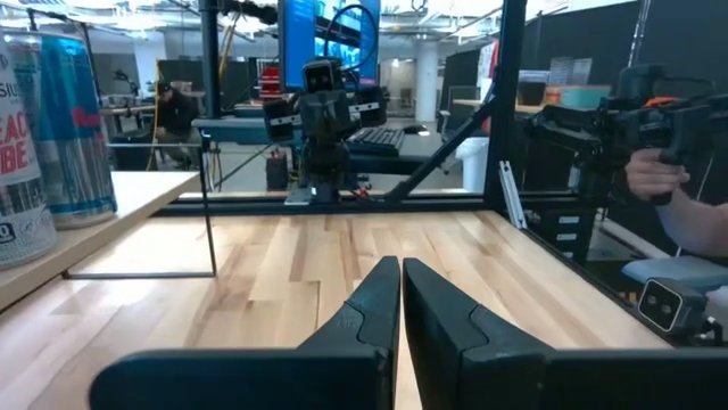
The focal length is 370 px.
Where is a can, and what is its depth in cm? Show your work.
Position in the image: (49, 56)
Edges: (43, 33), (92, 224)
Size in the image = √((92 - 43)² + (224 - 33)²) = 197 px
Actual size ≈ 13.5 cm
Depth = focal length × actual size / size in the image = 370 × 13.5 / 197 = 25.4 cm
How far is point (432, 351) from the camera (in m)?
0.073
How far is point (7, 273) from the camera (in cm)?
20.6
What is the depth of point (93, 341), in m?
0.378
